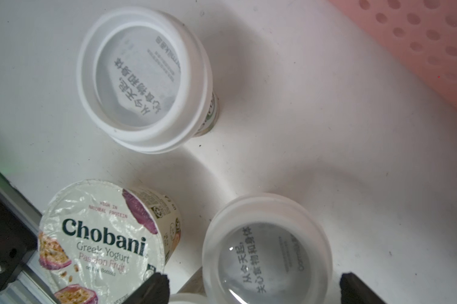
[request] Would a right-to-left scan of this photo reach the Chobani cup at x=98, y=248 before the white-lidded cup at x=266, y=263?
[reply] No
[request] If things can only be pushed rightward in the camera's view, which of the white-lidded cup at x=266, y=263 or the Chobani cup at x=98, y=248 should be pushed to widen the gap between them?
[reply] The white-lidded cup
